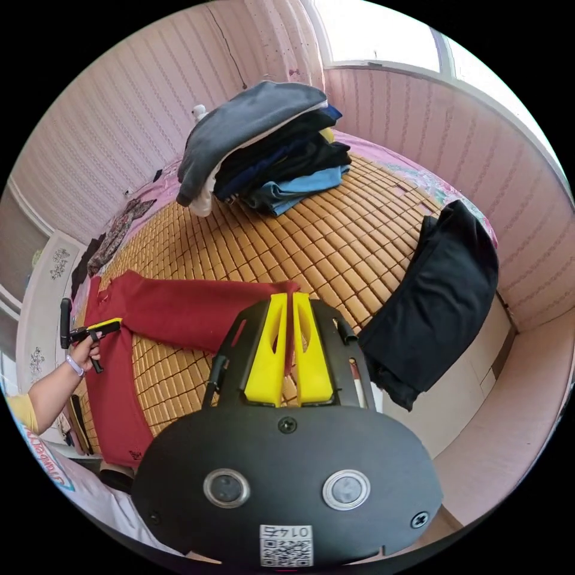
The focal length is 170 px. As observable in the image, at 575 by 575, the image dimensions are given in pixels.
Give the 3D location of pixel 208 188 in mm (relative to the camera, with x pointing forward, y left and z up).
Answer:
(255, 145, 194)

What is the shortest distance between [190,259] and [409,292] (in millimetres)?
488

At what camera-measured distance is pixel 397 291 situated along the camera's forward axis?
21.8 centimetres

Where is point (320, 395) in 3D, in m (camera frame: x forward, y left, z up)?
(0.058, -0.013, -0.040)

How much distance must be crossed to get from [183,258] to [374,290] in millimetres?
472

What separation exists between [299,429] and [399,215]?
16.46 inches

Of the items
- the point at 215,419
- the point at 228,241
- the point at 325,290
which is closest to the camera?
the point at 215,419

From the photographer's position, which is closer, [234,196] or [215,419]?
[215,419]

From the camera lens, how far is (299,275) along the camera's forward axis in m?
0.298

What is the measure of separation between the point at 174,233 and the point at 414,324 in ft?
2.267

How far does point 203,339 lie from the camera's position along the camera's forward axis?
10.76 inches

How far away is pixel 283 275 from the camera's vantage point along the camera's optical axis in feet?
1.007

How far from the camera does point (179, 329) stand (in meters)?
0.293

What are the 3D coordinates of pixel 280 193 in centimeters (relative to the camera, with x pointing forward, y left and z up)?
(32.2, 1.4, 21.3)

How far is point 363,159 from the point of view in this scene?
0.422 metres

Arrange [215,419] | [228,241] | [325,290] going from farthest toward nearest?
[228,241], [325,290], [215,419]

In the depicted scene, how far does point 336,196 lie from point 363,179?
0.401 ft

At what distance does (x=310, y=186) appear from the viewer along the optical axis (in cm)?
35.6

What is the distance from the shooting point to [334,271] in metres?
0.283

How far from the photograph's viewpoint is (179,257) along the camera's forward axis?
421 millimetres

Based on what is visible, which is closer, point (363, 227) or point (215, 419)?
point (215, 419)

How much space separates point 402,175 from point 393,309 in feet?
1.470

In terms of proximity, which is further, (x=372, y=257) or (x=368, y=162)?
(x=368, y=162)
